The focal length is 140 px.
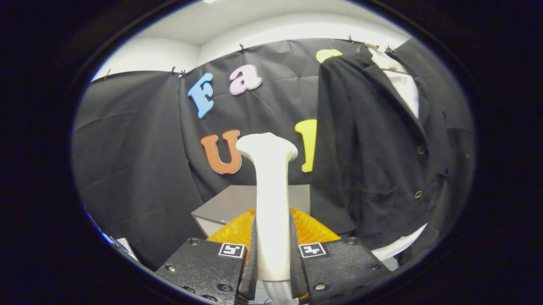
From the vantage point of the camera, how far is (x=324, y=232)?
8.2 centimetres

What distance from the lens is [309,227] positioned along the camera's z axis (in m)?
0.091

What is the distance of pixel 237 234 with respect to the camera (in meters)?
0.082

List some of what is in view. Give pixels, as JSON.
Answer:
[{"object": "white ceiling", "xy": [263, 25]}, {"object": "upright white garment steamer", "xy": [270, 190]}, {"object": "grey table", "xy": [231, 203]}, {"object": "dark jacket", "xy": [377, 148]}]

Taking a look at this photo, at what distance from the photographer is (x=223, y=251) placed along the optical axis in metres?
0.054

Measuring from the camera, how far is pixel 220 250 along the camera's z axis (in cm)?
5.4

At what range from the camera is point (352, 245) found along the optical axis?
0.175 feet
